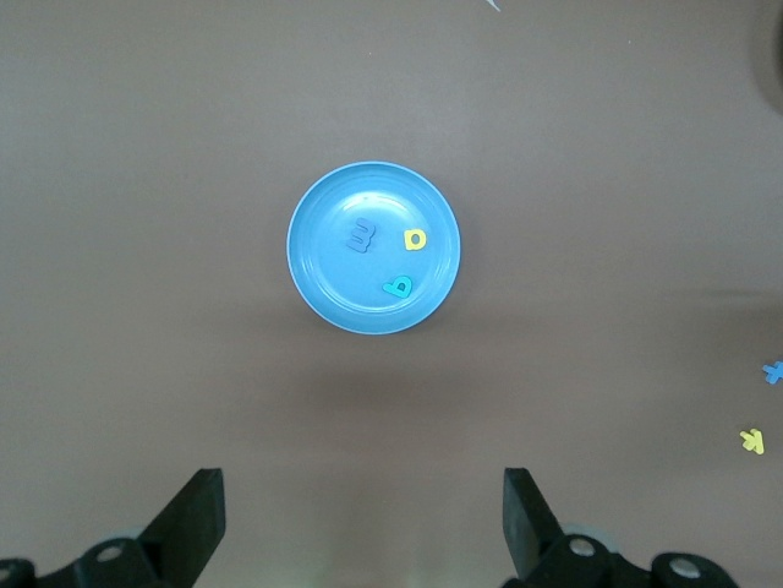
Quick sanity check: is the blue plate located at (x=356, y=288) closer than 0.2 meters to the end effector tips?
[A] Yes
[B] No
B
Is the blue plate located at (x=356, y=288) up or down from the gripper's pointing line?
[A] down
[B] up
B
